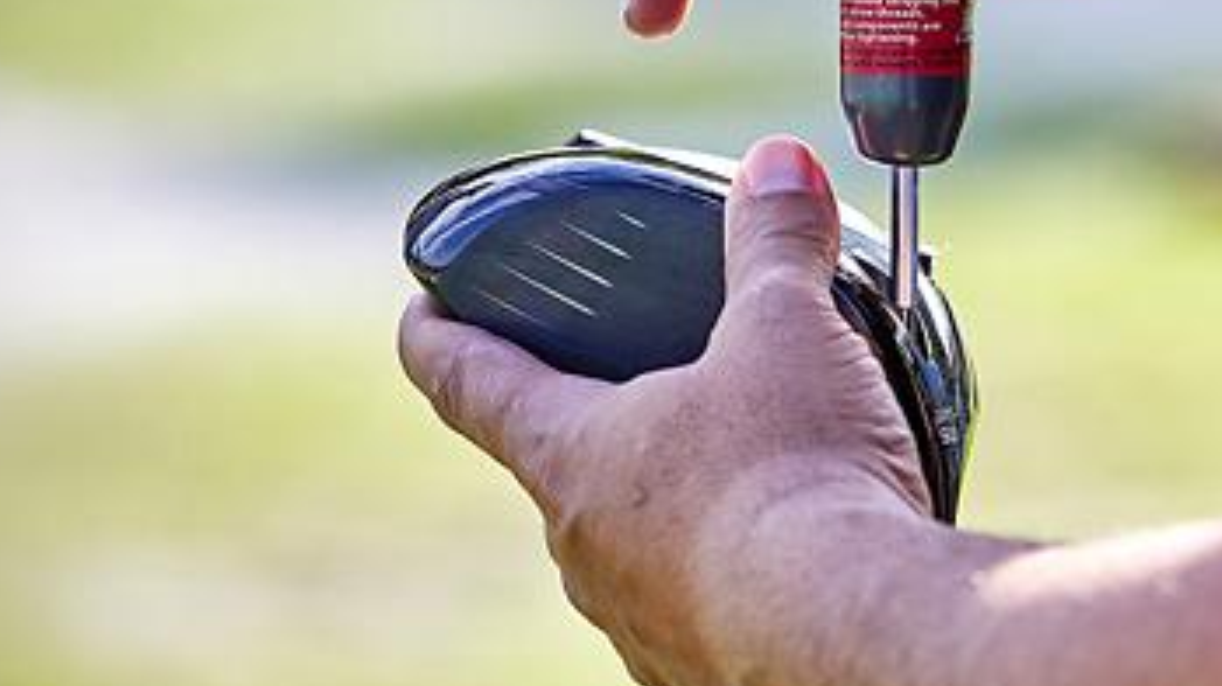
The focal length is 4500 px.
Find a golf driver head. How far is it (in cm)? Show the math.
Location: (663, 281)
Opposite edges: (418, 204), (971, 379)
Apparent size = sqrt((971 - 418)^2 + (379 - 204)^2) = 580 px
Physical size: about 13.2 cm
Distance = focal length * physical size / apparent size = 4500 * 13.2 / 580 = 102.4 cm
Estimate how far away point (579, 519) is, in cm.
95.9
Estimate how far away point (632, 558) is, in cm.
94.5
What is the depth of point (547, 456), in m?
0.977
